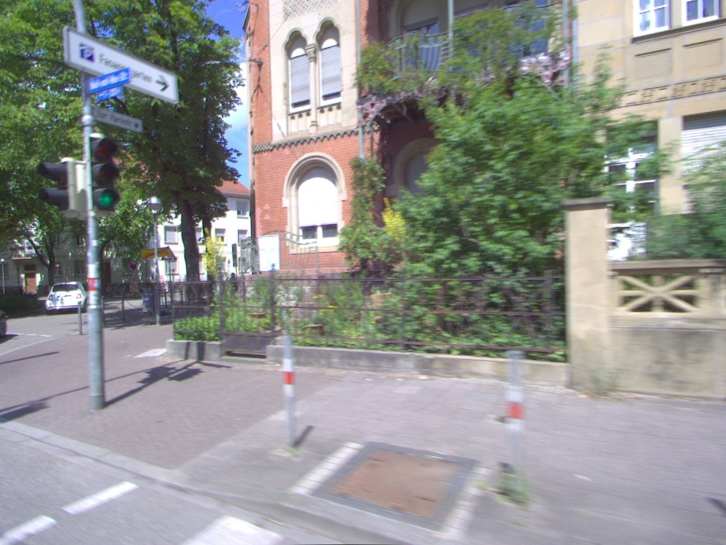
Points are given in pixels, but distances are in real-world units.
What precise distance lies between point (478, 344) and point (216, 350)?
13.9 feet

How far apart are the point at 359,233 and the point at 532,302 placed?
16.7 feet

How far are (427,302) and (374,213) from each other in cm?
641

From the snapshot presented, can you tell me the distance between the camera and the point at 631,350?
16.1ft

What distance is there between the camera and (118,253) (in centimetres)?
4113

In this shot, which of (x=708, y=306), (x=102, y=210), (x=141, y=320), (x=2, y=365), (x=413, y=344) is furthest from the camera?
(x=141, y=320)

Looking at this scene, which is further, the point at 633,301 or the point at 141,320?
the point at 141,320

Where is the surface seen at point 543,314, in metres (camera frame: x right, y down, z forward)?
(2.37, 0.53, 5.96)

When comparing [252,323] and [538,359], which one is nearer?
[538,359]

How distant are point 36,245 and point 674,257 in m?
50.8

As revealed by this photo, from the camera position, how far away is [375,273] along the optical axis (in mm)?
10385

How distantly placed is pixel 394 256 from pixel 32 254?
169 ft

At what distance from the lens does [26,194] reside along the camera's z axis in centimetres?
2180

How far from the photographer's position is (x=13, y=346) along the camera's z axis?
1047 cm

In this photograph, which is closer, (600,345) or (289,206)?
(600,345)

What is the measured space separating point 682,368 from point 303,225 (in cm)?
1056

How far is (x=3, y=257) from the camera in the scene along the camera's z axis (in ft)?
156

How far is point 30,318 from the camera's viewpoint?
60.5 feet

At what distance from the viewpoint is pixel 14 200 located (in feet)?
67.5

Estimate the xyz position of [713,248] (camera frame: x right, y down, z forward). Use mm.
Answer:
(3561, -233, 4692)

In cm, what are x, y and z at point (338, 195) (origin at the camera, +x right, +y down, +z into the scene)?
(-72, -215, 1301)

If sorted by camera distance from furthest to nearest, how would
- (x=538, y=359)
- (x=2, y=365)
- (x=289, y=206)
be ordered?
(x=289, y=206), (x=2, y=365), (x=538, y=359)

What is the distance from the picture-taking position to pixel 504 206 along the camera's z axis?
6.00m
